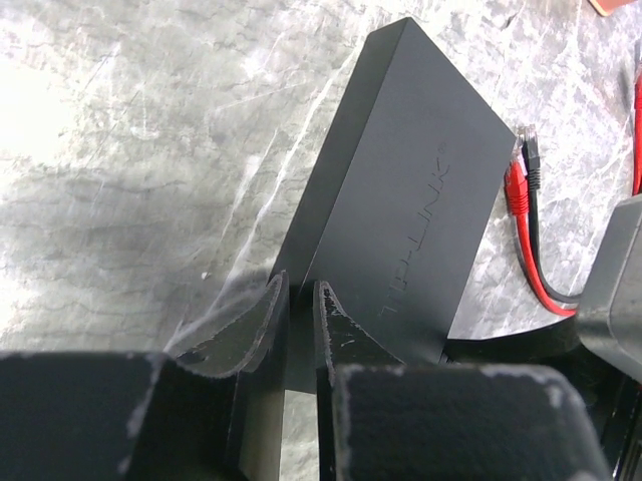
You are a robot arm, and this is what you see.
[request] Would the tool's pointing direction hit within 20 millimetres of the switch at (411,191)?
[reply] No
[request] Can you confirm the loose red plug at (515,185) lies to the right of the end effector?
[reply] Yes
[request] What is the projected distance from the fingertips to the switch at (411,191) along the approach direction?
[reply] 47 millimetres more.
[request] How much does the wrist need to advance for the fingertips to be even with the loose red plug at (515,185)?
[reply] Around 110 millimetres forward.
